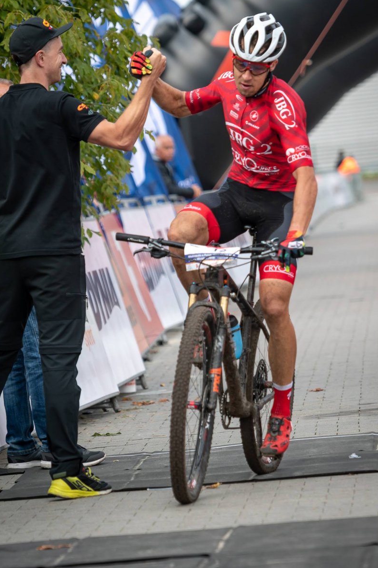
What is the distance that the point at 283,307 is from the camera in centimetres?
951

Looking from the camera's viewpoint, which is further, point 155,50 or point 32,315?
point 32,315

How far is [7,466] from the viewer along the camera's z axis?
36.8 feet

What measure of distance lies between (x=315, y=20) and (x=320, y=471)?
18.9 m

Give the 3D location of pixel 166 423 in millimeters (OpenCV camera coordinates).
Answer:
(-158, 973, 12834)

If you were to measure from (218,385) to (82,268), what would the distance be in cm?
125

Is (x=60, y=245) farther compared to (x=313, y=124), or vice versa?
(x=313, y=124)

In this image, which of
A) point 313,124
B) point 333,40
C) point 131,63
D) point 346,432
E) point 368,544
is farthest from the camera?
point 313,124

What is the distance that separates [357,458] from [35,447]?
94.3 inches

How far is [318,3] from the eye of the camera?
27.3m

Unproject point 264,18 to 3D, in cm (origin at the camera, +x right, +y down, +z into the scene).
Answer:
(40, -140, 965)

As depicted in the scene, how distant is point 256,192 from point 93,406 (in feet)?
15.7

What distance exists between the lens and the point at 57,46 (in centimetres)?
942

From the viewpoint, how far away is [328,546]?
704 cm

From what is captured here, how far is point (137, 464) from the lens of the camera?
10.5 metres

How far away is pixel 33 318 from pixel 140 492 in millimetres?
2125

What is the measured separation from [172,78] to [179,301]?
7.30 metres

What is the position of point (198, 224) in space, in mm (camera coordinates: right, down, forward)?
(48, -316, 9728)

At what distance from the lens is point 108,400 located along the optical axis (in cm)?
1483

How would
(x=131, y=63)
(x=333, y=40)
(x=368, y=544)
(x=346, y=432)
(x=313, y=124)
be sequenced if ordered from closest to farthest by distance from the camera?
(x=368, y=544)
(x=131, y=63)
(x=346, y=432)
(x=333, y=40)
(x=313, y=124)

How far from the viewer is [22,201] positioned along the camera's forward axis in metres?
9.14

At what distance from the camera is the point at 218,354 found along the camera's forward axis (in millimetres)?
8648
